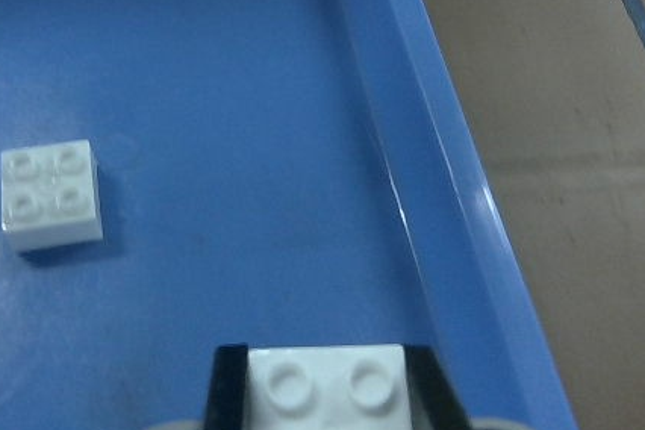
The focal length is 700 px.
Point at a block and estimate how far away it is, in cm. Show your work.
Position in the image: (49, 182)
Endpoints: (42, 145), (56, 245)
Apparent size = √((56 − 42)² + (245 − 145)²) = 101 px
Real size ≈ 3.7 cm
Distance = focal length × real size ÷ apparent size = 700 × 3.7 ÷ 101 = 25.6 cm
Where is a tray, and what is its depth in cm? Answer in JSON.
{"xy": [211, 15], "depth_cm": 32.3}
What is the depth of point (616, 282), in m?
0.27
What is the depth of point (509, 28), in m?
0.34
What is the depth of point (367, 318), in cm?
25.8
